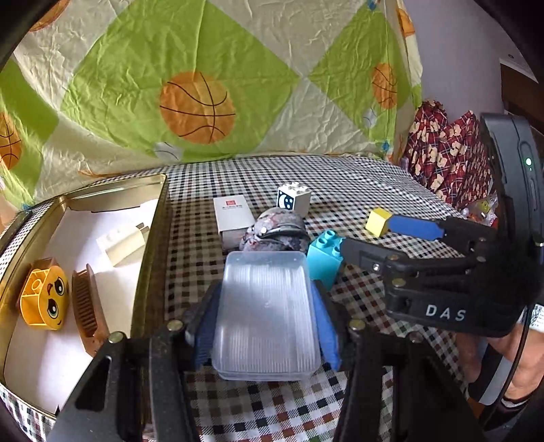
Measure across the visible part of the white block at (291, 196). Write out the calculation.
True size: about 4.6 cm
Edges: (277, 190), (309, 204)
Apparent size = sqrt((309 - 277)^2 + (204 - 190)^2) = 35 px
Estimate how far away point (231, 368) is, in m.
0.082
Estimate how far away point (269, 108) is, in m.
0.395
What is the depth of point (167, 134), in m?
0.349
